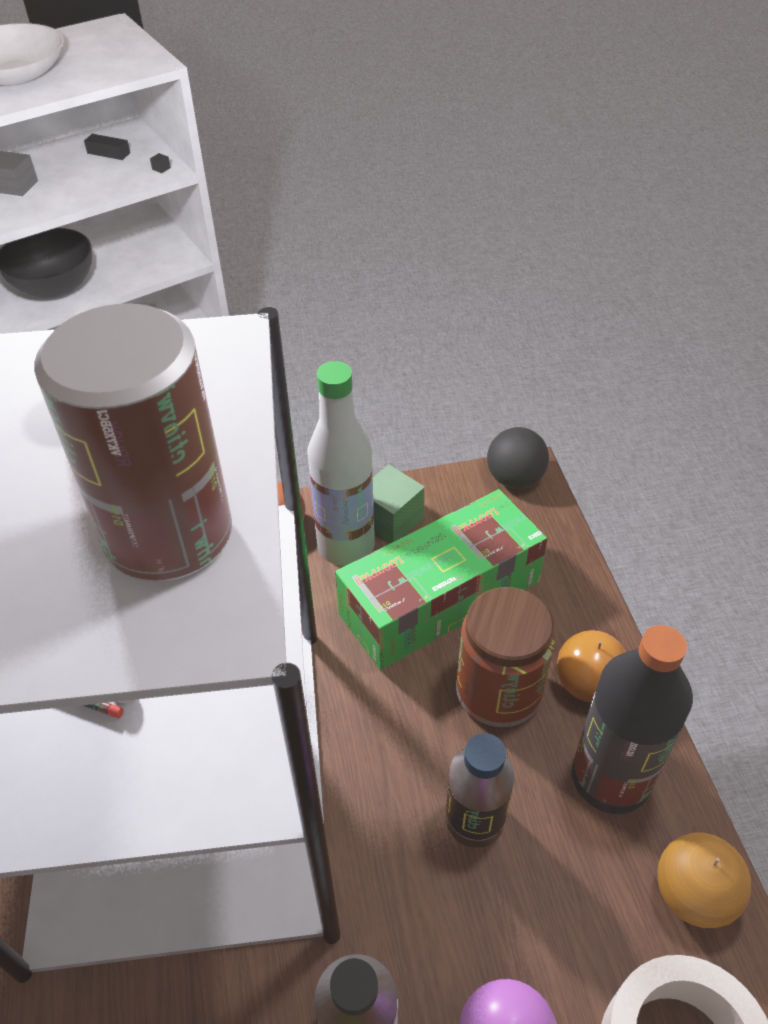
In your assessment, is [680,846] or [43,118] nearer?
[680,846]

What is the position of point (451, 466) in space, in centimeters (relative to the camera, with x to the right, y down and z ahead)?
(7.6, -5.1, 102.7)

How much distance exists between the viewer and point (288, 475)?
0.696 metres

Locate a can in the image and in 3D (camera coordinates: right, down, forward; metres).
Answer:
[138,437], at (-0.100, -0.030, 0.373)

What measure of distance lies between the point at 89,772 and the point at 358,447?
37.2cm

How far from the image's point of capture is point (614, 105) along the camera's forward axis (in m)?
2.923

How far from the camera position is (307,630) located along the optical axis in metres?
0.855

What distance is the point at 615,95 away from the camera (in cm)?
296.9

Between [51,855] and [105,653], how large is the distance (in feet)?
0.663

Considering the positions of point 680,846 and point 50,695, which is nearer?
point 50,695

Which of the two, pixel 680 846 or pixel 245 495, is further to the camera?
pixel 680 846

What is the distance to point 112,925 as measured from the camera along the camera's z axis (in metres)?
0.699

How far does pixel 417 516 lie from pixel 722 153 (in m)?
2.269

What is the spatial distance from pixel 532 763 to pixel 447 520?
23.8cm

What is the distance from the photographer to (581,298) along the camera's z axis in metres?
2.248

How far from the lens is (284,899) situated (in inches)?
27.98

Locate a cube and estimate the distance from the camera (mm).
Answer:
(396, 503), 925 mm

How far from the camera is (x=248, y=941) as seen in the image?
2.266 feet

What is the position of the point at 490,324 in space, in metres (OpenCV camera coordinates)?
(0.255, -0.449, 2.185)
